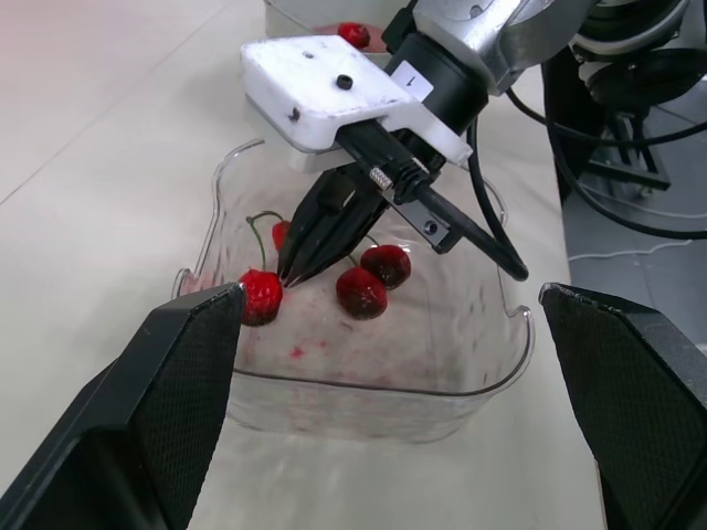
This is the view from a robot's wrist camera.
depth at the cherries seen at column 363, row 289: 0.25 m
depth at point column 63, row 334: 0.23 m
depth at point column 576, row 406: 0.09 m
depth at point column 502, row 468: 0.22 m
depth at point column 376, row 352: 0.25 m
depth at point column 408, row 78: 0.18 m
